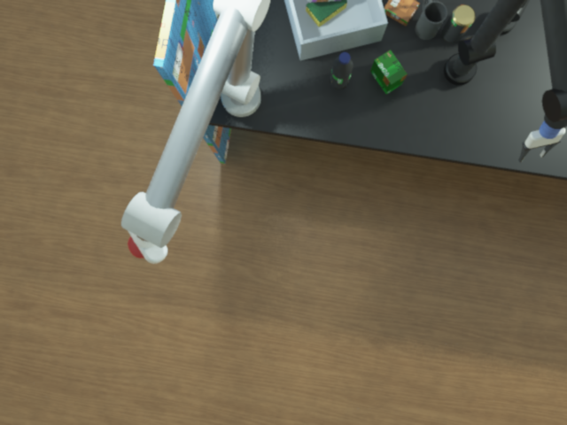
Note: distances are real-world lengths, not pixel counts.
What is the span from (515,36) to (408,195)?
767 millimetres

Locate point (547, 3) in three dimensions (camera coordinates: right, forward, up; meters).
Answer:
(0.530, 1.080, 0.418)

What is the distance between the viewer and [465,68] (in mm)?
1576

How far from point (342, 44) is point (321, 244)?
87.5cm

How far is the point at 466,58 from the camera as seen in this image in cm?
149.3

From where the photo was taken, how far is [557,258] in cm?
220.4

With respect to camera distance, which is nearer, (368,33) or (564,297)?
(368,33)

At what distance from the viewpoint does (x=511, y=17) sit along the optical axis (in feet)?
4.187

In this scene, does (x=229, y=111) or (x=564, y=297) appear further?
(x=564, y=297)

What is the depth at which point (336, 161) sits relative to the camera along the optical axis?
2267 millimetres

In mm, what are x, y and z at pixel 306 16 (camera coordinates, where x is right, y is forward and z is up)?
(71, 1694, 617)

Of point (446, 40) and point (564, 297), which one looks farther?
point (564, 297)

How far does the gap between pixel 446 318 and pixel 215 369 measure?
3.151ft

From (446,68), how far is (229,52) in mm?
752

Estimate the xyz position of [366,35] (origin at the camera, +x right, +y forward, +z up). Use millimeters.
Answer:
(249, 1617, 530)

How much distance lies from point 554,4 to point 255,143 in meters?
1.382

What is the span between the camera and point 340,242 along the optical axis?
2.230 metres

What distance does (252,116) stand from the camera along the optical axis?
1665 millimetres

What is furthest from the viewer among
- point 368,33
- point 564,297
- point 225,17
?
point 564,297

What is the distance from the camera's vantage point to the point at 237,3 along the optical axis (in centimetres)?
120.7

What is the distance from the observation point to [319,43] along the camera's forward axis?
1.590 meters

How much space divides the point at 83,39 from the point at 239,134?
80.7cm

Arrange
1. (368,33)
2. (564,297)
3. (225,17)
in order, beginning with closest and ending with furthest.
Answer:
(225,17) → (368,33) → (564,297)
